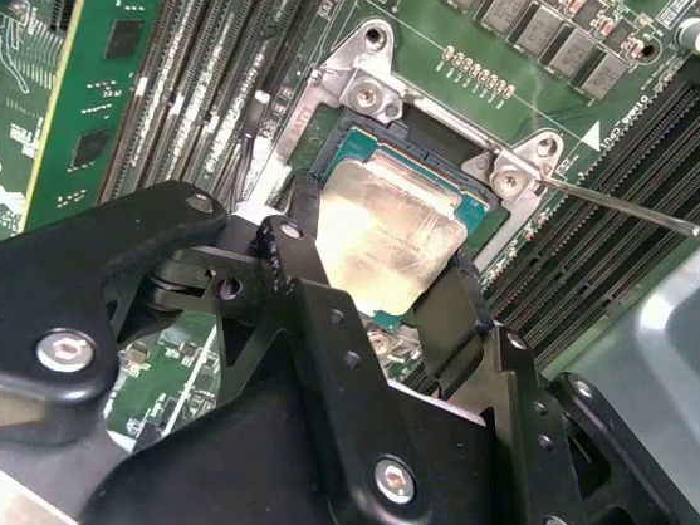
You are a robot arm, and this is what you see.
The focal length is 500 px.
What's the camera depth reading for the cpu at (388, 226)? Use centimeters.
about 13.9 centimeters
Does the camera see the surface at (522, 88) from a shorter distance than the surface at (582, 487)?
no
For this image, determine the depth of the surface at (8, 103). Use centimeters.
about 13.9 centimeters
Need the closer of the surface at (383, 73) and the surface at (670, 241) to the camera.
the surface at (383, 73)
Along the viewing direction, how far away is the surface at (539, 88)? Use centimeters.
about 13.2 centimeters
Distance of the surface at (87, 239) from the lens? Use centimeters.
about 7.9 centimeters
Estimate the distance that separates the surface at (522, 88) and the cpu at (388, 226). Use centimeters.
about 5.0 centimeters
